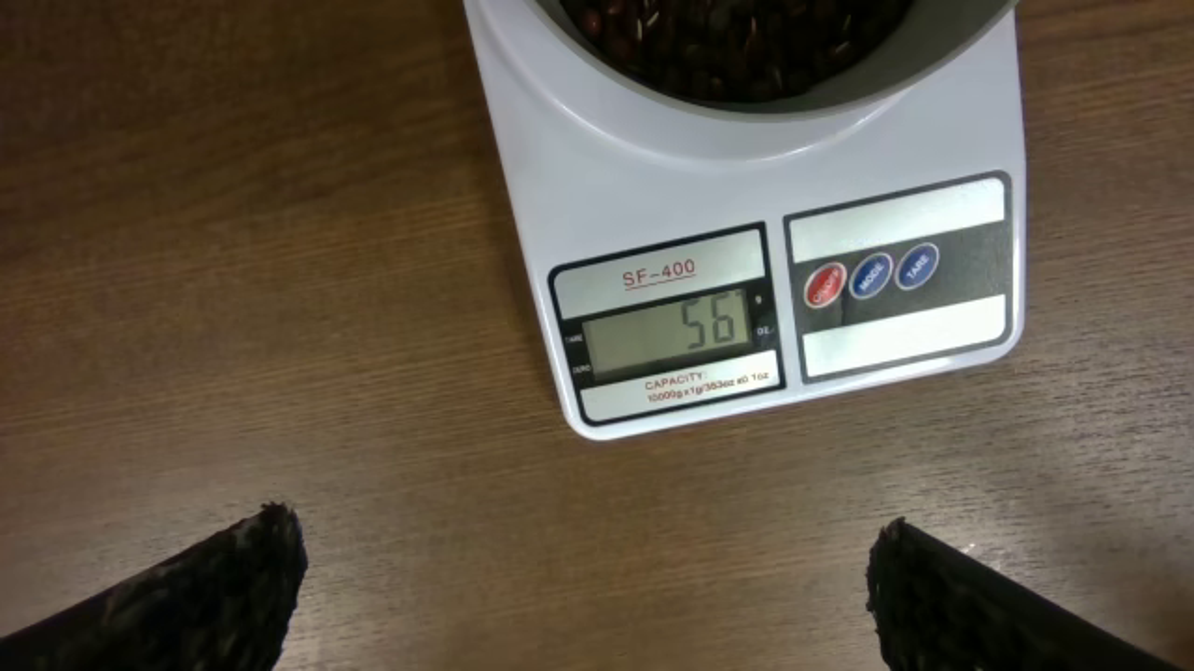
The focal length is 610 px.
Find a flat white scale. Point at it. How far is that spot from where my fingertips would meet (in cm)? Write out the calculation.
Where the fingertips would meet: pixel (592, 551), depth ≈ 9.5 cm
Flat white scale: pixel (532, 168), depth ≈ 18.0 cm
Ahead = object depth − fingertip depth = 18.0 − 9.5 = 8.5 cm
Right of the fingertips ≈ -1.9 cm
Down from the fingertips ≈ -8.4 cm
Total distance = √(ahead² + right² + down²) = √(8.5² + (-1.9)² + (-8.4)²) = 12.1 cm
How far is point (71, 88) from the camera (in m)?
0.203
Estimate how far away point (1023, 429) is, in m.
0.216
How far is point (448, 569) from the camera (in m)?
0.232
